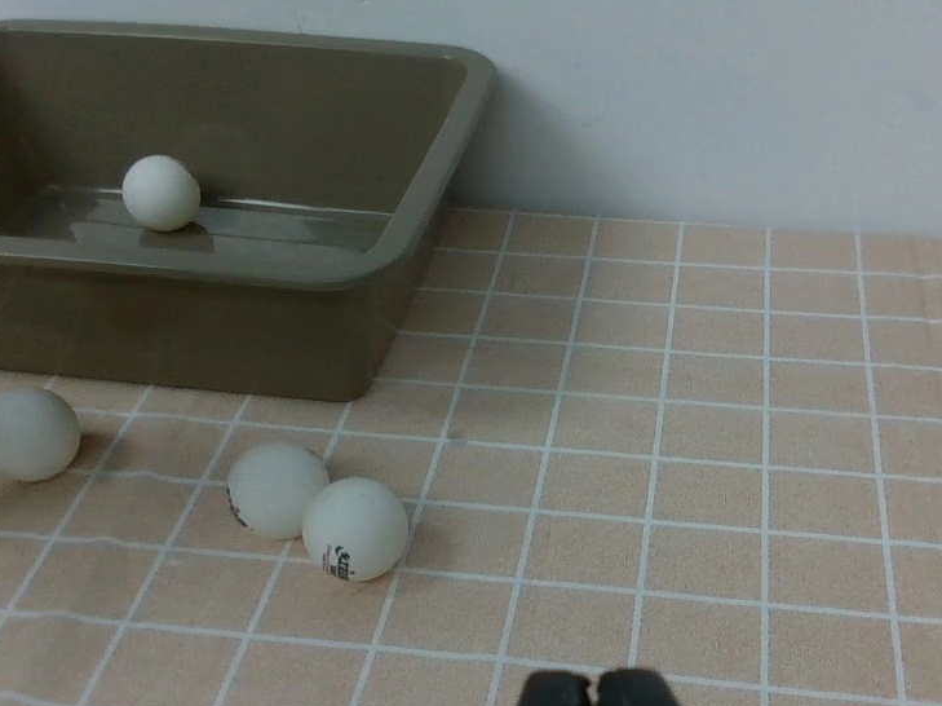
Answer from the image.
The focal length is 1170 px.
(1) Find the distance between the ball at 354,517 and the camera. Measure in inches. Roughly is fine.
Solution: 17 in
